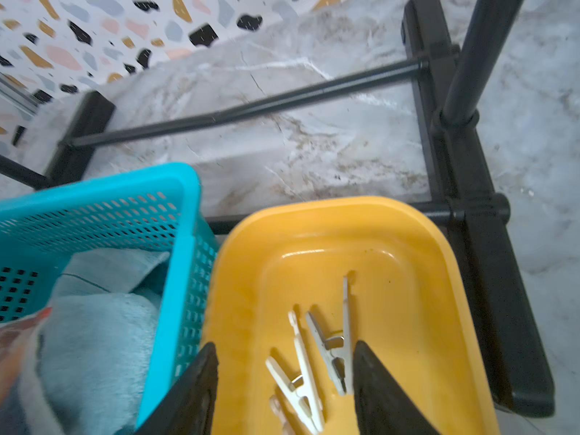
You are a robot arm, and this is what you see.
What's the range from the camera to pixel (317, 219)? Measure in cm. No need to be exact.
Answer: Around 19 centimetres.
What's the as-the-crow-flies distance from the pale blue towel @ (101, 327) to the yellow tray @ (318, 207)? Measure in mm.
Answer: I get 193 millimetres.
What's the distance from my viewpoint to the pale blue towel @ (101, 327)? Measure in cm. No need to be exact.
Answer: It's about 19 centimetres away.
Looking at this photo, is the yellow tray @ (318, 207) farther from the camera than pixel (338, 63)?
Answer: No
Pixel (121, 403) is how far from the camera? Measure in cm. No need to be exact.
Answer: About 16 centimetres from the camera.
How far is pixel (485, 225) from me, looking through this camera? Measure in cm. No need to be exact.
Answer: Close to 17 centimetres.
